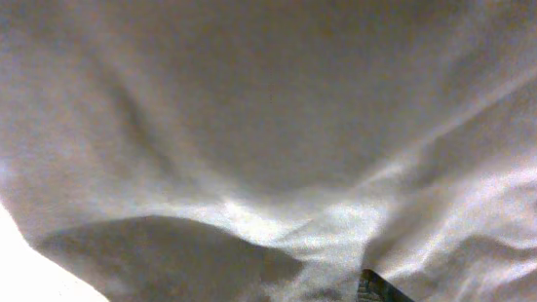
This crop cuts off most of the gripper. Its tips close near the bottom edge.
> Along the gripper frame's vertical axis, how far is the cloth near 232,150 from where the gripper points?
Up 4.3 cm
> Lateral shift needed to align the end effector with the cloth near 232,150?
Left 0.6 cm
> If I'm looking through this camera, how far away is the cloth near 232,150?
7.8 cm
